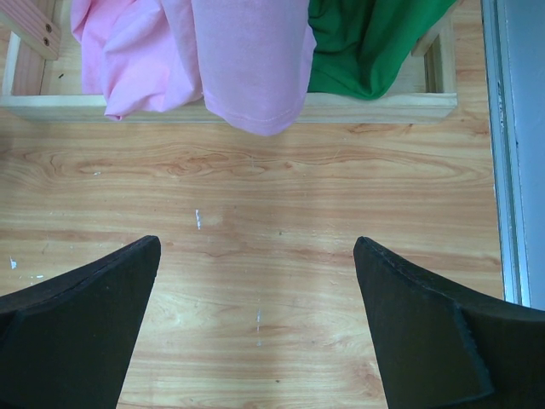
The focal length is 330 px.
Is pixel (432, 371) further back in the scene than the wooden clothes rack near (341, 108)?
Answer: no
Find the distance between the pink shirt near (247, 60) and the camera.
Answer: ~20.0 cm
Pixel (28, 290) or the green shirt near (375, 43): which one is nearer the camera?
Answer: pixel (28, 290)
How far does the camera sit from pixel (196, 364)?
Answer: ~39.8 cm
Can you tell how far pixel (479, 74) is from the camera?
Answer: ~44.2 cm
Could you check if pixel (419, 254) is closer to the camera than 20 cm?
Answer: no
